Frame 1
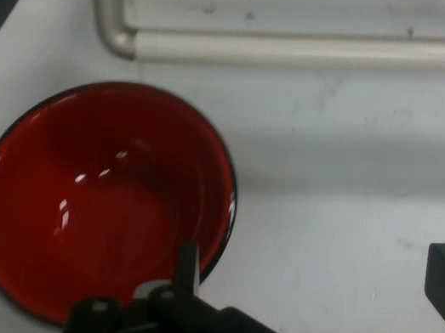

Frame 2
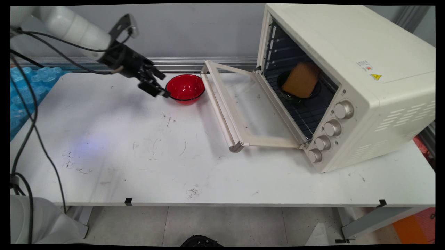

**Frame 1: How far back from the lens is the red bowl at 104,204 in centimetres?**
about 36.1 centimeters

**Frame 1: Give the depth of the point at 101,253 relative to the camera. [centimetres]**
about 34.8 centimeters

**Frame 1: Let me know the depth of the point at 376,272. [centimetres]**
about 35.0 centimeters

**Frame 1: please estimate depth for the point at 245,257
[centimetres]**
about 35.2 centimeters

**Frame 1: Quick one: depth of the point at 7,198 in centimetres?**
about 31.8 centimeters

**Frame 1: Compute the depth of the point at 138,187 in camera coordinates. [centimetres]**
about 36.5 centimeters

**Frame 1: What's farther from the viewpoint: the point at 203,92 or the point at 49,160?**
the point at 203,92

